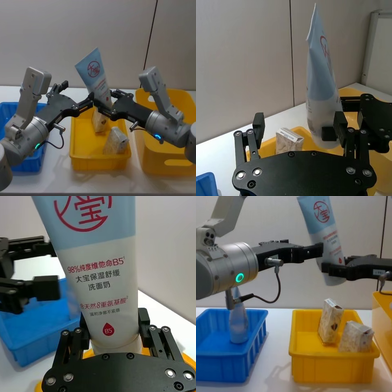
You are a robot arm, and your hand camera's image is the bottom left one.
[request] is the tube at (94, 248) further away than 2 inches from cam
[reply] Yes
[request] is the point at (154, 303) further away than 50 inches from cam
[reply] No
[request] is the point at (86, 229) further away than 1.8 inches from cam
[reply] Yes
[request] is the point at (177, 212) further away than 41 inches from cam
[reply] No
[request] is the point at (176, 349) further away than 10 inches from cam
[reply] No
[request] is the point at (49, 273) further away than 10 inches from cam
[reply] Yes
